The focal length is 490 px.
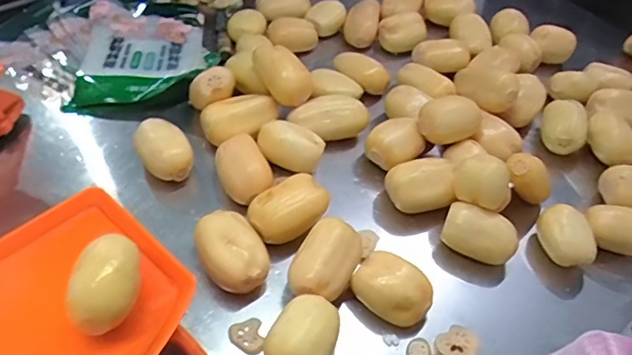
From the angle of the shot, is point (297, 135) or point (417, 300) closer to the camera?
point (417, 300)

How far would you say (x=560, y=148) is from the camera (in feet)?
2.685

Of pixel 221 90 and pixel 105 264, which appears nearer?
pixel 105 264

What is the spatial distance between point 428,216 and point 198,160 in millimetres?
364

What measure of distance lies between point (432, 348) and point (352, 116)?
36.8cm

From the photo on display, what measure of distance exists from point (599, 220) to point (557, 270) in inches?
3.78

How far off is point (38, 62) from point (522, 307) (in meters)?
0.878

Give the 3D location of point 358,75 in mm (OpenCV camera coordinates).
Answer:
(74, -179, 868)

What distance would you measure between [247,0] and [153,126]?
0.505 m

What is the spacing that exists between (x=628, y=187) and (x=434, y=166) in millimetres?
293

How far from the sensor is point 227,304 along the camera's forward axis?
63.5cm

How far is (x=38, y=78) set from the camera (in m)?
0.841

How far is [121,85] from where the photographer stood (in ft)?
2.717

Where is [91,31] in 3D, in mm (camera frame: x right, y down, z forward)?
(-416, -272, 917)

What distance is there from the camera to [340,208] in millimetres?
759

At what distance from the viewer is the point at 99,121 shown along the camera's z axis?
81.3 cm

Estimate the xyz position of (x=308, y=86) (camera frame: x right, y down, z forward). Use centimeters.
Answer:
(-1.1, -14.6, 79.5)

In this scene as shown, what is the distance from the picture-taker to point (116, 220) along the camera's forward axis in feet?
1.793

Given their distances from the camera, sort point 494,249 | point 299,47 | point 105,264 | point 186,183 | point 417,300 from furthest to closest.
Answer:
1. point 299,47
2. point 186,183
3. point 494,249
4. point 417,300
5. point 105,264

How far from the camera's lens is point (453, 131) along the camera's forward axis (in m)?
0.752

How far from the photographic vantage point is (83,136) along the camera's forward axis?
0.808 metres

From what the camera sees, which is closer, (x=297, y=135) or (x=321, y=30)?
(x=297, y=135)

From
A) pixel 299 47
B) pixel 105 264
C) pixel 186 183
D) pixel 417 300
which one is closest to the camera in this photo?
pixel 105 264
